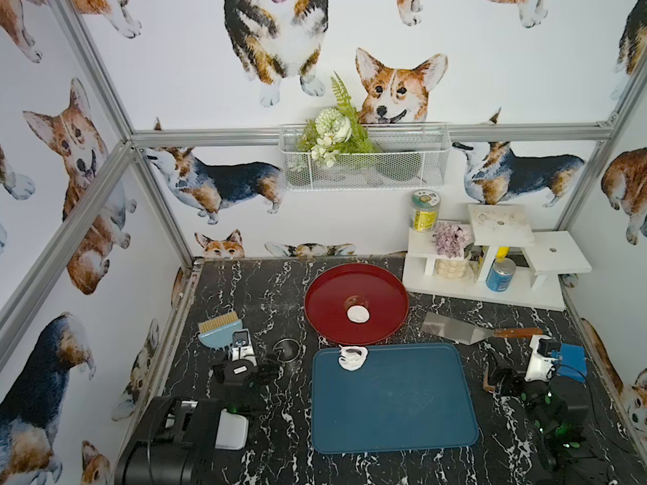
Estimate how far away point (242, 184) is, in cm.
106.4
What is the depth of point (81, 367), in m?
0.771
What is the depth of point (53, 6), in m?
0.717
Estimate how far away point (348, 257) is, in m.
1.262
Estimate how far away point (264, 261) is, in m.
1.241
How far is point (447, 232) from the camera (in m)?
0.978
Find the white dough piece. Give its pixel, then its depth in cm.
(351, 358), 98.3 cm
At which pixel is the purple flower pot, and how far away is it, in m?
(453, 242), 0.966 m
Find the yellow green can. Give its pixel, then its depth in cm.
(424, 205), 103.2 cm
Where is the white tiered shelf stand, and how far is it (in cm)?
(498, 256), 108.2 cm
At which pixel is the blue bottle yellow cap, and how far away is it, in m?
(500, 274), 1.082 m
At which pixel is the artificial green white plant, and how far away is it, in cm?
(333, 130), 80.1 cm
